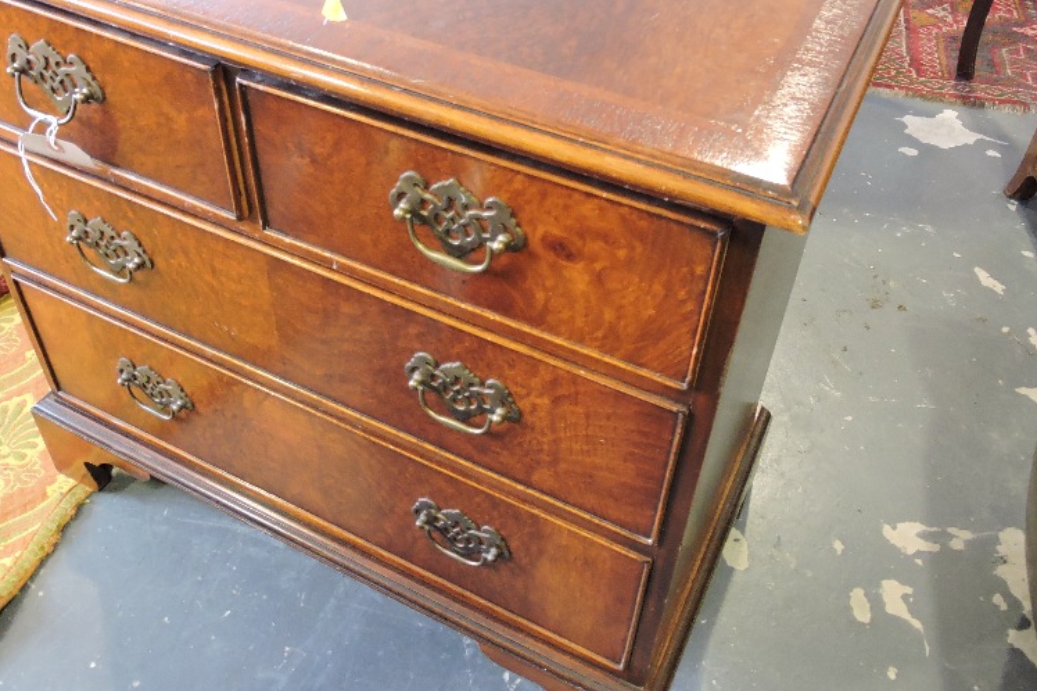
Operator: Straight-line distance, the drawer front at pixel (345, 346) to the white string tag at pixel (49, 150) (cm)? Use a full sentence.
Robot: The white string tag at pixel (49, 150) lies at a distance from the drawer front at pixel (345, 346) of about 27.2 centimeters.
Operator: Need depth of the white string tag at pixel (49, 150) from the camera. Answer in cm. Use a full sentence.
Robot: The white string tag at pixel (49, 150) lies at roughly 97.2 centimeters from the camera.
